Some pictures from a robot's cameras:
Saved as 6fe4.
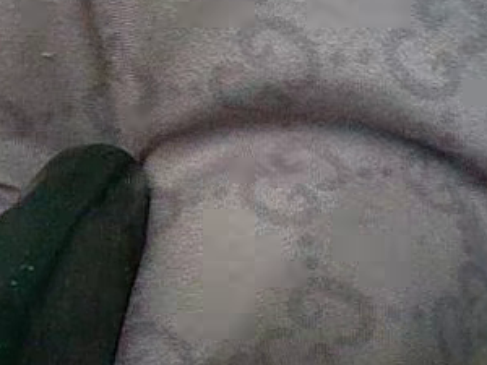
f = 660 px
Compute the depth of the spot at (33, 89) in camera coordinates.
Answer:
103 millimeters
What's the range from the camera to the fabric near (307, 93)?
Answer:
93 millimeters
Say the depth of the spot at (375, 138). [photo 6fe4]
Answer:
94 millimeters
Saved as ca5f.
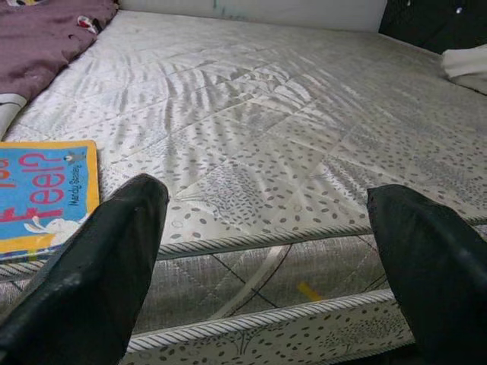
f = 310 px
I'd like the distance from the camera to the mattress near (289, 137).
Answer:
466 millimeters
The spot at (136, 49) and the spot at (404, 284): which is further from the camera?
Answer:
The spot at (136, 49)
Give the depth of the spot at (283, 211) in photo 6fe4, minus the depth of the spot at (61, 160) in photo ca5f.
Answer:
-255 millimeters
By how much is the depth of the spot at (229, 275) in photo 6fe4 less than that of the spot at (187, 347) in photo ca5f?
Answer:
194 millimeters
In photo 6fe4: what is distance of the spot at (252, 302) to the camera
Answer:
86 millimeters
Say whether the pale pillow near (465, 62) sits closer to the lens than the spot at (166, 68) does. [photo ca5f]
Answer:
Nope
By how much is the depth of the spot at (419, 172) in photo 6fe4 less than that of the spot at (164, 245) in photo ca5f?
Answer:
172 millimeters
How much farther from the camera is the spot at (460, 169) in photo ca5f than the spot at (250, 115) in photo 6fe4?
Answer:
345 millimeters
